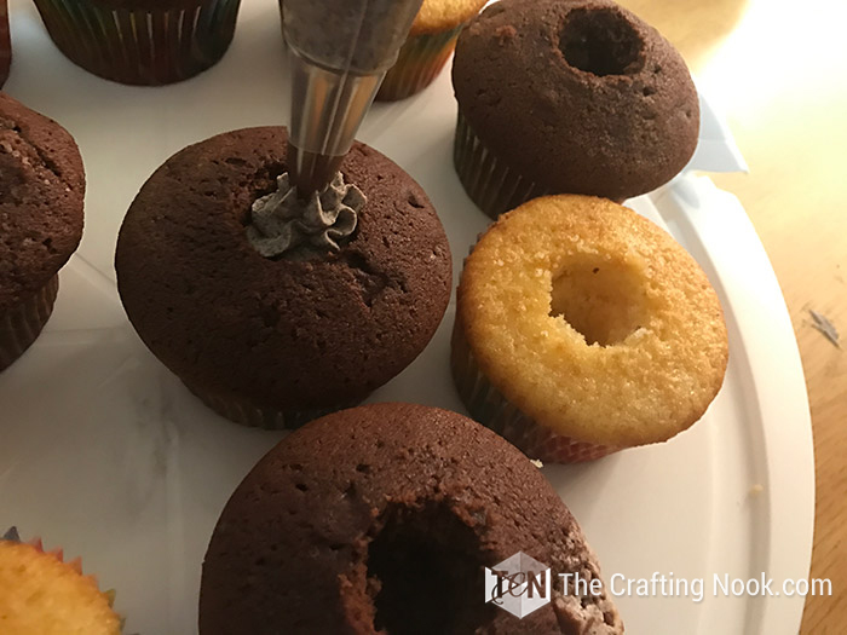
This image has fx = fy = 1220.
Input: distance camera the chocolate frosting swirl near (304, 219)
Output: 0.253 m.
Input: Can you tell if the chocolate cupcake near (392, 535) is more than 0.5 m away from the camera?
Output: Nope.
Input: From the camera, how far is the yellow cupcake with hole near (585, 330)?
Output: 0.295 m.
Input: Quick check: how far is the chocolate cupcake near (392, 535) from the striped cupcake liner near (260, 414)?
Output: 0.050 m.
